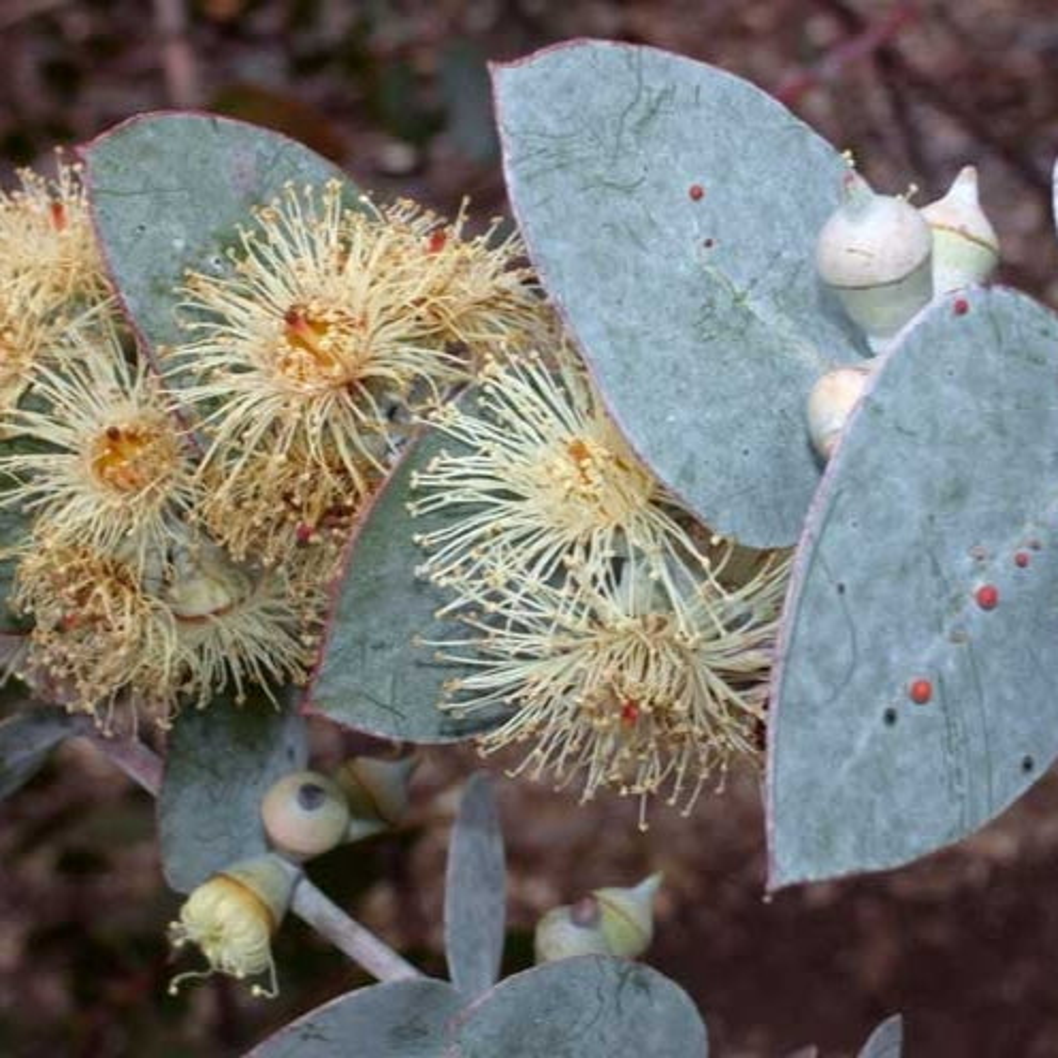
- max dimension of the grey-green leaf at (685, 263): 1.8in.
- the cluster of buds at (892, 276) end-to-end length: 1.0in.
- the fluffy blossom at (623, 672) est. width: 1.1in.
- the cream-yellow flower cluster at (591, 591) longest dimension: 1.6in.
- nearer the camera, the twig at (303, 890) or the cluster of buds at (892, 276): The cluster of buds.
- the cream-yellow flower cluster at (591, 591) width (real): 1.1in.
- width of the grey-green leaf at (685, 263): 1.0in.
